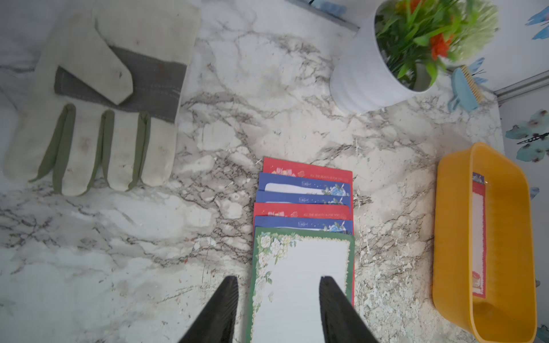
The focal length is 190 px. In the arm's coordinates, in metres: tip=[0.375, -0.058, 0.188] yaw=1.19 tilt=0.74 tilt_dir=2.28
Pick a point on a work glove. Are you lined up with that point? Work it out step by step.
Work glove: at (98, 115)
Where the gripper would land if lowered straight down: (225, 238)
Gap right in the picture ~ -0.144 m
Gap up in the picture ~ 0.130 m
Picture right, in the arm's axes = (cos(yaw), sin(yaw)) = (cos(1.19), sin(1.19)) = (0.372, 0.928)
Picture up, in the arm's axes = (-sin(yaw), cos(yaw)) = (-0.928, 0.372)
Move = gap right * picture right + gap up * picture up = -0.144 * (0.372, 0.928) + 0.130 * (-0.928, 0.372) = (-0.174, -0.085) m
New position = tip + move = (0.375, -0.058) + (-0.174, -0.085) = (0.201, -0.143) m
Distance to move = sqrt((-0.174)**2 + (-0.085)**2) = 0.194 m
Lined up (within 0.02 m)? 0.194 >= 0.02, so no
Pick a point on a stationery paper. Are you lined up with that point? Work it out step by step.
Stationery paper: at (332, 225)
Where the gripper would land if lowered straight down: (225, 238)
Gap right in the picture ~ 0.165 m
Gap up in the picture ~ 0.010 m
Picture right, in the arm's axes = (cos(yaw), sin(yaw)) = (cos(1.19), sin(1.19)) = (0.372, 0.928)
Picture up, in the arm's axes = (-sin(yaw), cos(yaw)) = (-0.928, 0.372)
Move = gap right * picture right + gap up * picture up = 0.165 * (0.372, 0.928) + 0.010 * (-0.928, 0.372) = (0.052, 0.157) m
New position = tip + move = (0.375, -0.058) + (0.052, 0.157) = (0.427, 0.099) m
Distance to move = sqrt(0.052**2 + 0.157**2) = 0.165 m
Lined up (within 0.02 m)? 0.165 >= 0.02, so no
